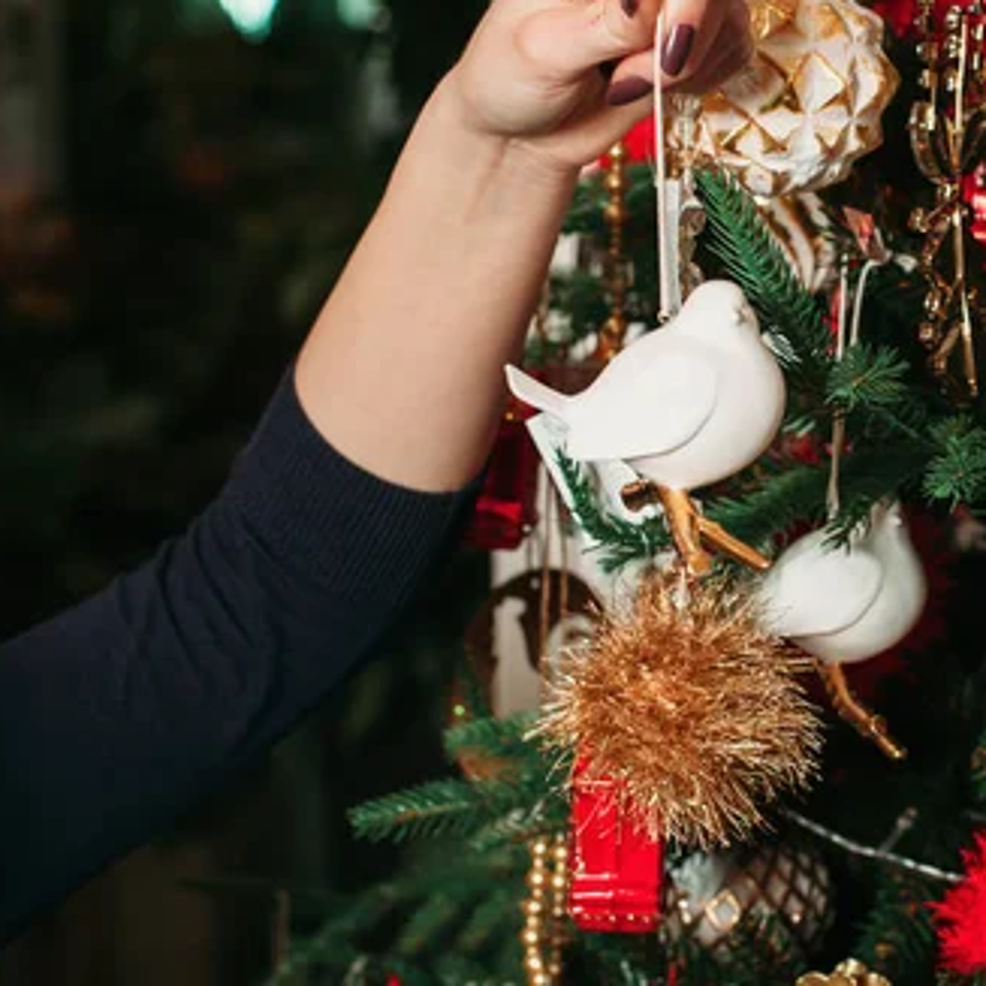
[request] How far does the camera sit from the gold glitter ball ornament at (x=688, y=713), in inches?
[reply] In this image, the depth of the gold glitter ball ornament at (x=688, y=713) is roughly 41.1 inches.
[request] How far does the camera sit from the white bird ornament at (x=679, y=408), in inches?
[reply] In this image, the depth of the white bird ornament at (x=679, y=408) is roughly 40.3 inches.
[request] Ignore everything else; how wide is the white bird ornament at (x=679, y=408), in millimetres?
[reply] From the image, the width of the white bird ornament at (x=679, y=408) is estimated at 66 millimetres.
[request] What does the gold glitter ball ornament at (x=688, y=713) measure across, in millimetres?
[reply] The gold glitter ball ornament at (x=688, y=713) is roughly 89 millimetres across.
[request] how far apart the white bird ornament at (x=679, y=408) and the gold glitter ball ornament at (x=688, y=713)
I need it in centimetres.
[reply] The distance from the white bird ornament at (x=679, y=408) to the gold glitter ball ornament at (x=688, y=713) is 10.8 centimetres.
